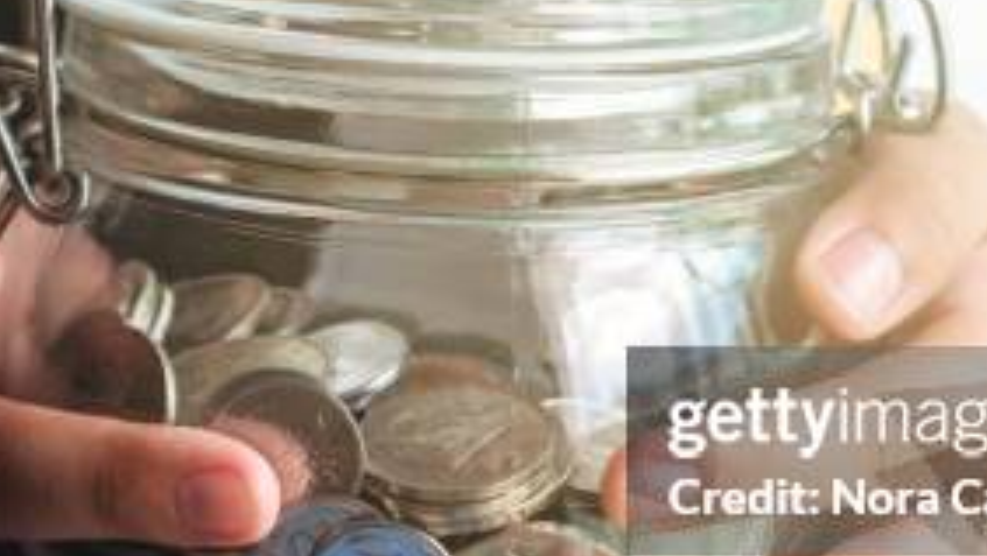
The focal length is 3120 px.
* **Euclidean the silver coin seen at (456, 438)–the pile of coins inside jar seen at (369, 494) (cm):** 1.3
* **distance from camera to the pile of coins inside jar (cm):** 37.6
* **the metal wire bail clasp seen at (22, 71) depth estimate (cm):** 40.8
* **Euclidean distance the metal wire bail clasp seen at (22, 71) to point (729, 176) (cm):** 9.3
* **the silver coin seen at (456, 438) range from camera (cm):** 38.1
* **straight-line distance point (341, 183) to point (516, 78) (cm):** 2.7
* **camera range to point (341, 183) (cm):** 39.6
